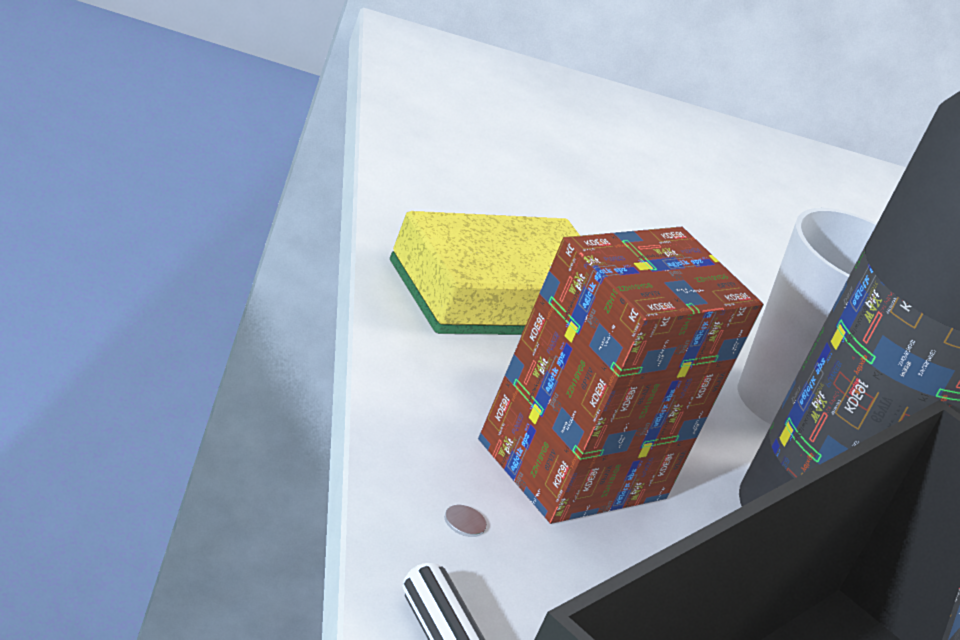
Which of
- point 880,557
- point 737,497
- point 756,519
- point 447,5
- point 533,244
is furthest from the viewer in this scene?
point 447,5

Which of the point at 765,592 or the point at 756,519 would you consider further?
the point at 765,592

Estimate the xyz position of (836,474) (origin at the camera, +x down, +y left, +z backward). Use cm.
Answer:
(6.7, -15.4, -82.8)

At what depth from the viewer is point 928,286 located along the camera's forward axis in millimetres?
884

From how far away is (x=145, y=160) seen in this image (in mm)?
2903

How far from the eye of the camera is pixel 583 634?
67.8 cm

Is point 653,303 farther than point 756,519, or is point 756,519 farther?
point 653,303

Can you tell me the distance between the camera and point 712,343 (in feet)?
2.972

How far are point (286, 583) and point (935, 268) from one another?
87.6 centimetres

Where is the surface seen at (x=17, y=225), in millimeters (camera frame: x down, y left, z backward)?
(-131, 639, -2651)

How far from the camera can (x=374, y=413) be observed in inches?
37.52

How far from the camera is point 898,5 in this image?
1.352 m

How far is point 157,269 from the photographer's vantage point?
105.40 inches

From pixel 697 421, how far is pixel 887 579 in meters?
0.120

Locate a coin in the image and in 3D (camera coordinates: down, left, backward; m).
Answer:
[465, 520], at (0.094, 0.007, -0.904)

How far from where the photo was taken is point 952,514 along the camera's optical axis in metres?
0.905

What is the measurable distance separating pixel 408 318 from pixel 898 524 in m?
0.282

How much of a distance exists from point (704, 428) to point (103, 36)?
2323 millimetres
